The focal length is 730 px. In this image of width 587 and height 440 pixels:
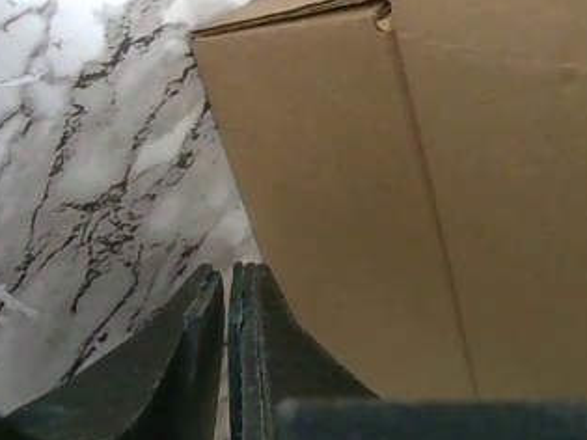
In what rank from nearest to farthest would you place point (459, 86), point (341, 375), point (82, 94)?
point (341, 375) → point (459, 86) → point (82, 94)

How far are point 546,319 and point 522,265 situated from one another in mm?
10

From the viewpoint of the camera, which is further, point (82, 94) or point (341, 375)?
point (82, 94)

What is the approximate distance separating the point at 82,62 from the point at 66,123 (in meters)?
0.01

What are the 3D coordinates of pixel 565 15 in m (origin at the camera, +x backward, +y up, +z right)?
(-0.095, 0.027, 0.035)

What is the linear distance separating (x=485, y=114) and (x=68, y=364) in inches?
3.36

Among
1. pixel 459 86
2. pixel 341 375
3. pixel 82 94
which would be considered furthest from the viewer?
pixel 82 94

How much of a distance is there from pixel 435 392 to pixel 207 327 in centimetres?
5.4

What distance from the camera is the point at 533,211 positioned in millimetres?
113

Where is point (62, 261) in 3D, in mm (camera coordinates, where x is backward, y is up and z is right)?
(-132, -8, -42)

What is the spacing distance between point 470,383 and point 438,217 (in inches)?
1.42

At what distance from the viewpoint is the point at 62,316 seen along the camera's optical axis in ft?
0.43

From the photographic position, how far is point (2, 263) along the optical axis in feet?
0.40

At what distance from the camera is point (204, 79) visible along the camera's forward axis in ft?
0.50

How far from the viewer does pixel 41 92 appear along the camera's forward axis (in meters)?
0.13

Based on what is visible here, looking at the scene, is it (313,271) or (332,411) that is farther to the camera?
(313,271)

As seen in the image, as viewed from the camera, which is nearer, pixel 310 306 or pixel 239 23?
pixel 239 23

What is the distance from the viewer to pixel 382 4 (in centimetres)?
11.5

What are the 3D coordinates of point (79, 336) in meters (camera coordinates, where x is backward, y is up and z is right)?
(-0.135, -0.022, -0.040)

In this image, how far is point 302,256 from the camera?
0.16 meters

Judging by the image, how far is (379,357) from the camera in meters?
0.16

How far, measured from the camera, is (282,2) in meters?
0.14
